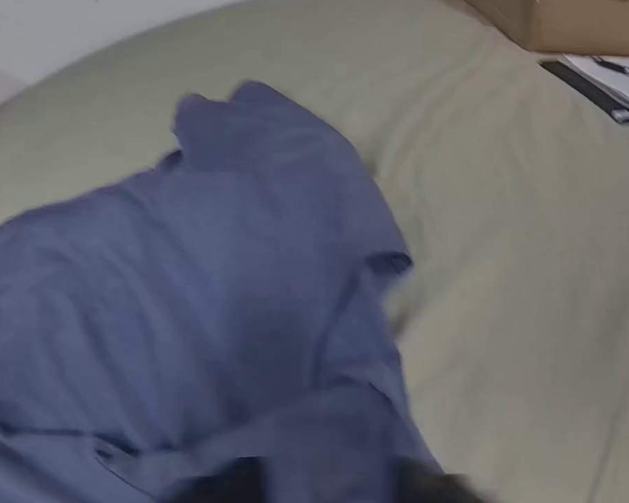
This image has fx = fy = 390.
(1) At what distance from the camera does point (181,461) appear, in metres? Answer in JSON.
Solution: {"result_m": 0.195}
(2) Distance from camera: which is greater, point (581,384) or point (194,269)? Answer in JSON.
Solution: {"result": "point (194,269)"}
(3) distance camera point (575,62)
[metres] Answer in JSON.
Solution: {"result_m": 0.433}
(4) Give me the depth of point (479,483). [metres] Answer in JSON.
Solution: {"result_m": 0.174}
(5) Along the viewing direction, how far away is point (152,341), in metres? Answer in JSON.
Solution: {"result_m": 0.255}
